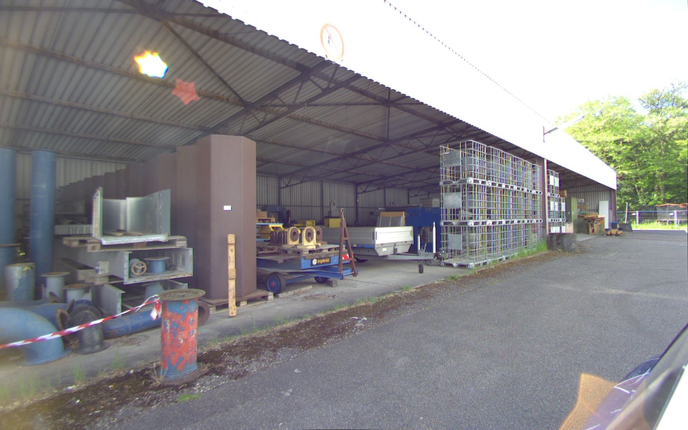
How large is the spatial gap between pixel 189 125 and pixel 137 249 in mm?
9004

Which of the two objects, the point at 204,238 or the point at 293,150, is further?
the point at 293,150

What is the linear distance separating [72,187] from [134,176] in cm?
612

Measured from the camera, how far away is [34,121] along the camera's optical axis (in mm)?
11438

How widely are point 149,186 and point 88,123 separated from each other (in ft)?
21.4

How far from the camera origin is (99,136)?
13.2 m

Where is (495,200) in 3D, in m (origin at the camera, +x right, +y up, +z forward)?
(4.71, 0.32, 10.75)

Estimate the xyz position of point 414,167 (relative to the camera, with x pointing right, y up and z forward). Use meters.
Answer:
(5.05, 2.82, 23.77)

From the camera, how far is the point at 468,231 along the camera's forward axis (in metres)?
11.0

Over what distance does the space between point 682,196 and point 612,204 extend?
2311cm

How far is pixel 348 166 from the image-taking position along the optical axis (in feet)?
73.7

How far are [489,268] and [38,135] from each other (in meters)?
15.7

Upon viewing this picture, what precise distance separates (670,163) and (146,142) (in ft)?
187

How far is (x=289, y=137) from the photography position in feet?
50.8

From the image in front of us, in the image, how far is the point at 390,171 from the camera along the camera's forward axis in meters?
25.4

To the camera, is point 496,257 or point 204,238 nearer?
point 204,238

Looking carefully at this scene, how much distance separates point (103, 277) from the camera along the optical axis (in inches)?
201

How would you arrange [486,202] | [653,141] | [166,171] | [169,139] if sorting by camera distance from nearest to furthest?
1. [166,171]
2. [486,202]
3. [169,139]
4. [653,141]

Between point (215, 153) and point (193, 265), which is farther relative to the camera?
point (215, 153)

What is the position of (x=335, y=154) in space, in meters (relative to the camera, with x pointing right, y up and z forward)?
(-0.23, 2.93, 19.28)

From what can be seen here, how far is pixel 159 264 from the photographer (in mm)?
5061

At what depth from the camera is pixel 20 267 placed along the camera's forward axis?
498 centimetres

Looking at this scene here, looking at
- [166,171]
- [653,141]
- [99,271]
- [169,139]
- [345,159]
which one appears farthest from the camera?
[653,141]
